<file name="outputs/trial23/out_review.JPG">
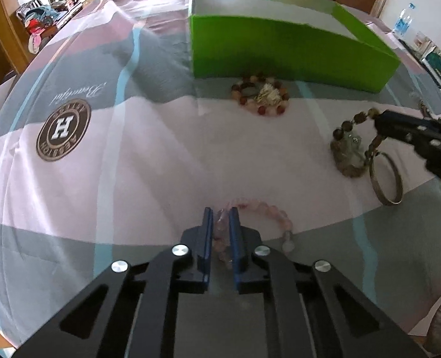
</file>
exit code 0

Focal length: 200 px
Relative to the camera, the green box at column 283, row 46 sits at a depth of 15 centimetres.
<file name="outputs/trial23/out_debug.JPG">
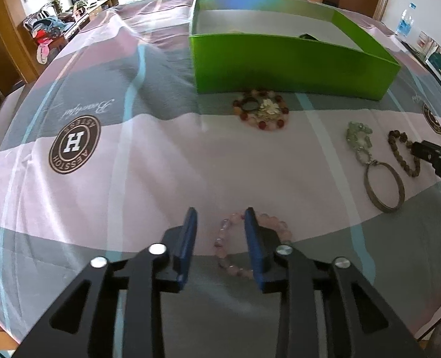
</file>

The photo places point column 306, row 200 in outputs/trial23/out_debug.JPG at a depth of 15 centimetres.
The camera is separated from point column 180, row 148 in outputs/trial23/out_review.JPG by 15 centimetres.
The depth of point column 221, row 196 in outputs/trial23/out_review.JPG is 14 centimetres.
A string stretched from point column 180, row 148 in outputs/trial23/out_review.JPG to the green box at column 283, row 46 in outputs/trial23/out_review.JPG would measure 14 centimetres.
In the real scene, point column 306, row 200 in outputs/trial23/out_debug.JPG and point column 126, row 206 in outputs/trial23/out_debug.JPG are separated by 15 centimetres, point to point.
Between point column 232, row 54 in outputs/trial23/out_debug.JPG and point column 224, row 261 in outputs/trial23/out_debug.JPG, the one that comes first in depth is point column 224, row 261 in outputs/trial23/out_debug.JPG.
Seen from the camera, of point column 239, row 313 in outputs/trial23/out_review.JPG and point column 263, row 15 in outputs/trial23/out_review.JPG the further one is point column 263, row 15 in outputs/trial23/out_review.JPG.
